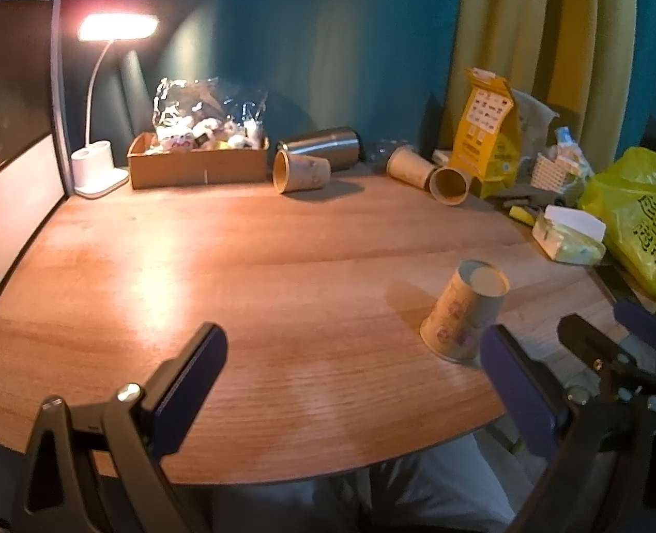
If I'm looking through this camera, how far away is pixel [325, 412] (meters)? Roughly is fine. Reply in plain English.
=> From where the picture was taken, pixel [325, 412] is about 0.24 meters away.
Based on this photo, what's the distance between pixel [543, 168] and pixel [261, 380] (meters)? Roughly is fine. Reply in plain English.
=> The 3D distance between pixel [543, 168] and pixel [261, 380] comes to 0.67 meters.
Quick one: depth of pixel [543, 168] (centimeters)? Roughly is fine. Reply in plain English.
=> Looking through the camera, pixel [543, 168] is about 55 centimeters away.
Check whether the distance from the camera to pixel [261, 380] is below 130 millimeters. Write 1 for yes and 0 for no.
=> 0
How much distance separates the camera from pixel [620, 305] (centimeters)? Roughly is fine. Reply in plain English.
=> The z-distance from the camera to pixel [620, 305] is 15 centimeters.
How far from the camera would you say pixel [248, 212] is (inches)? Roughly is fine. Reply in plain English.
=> Pixel [248, 212] has a depth from the camera of 19 inches.
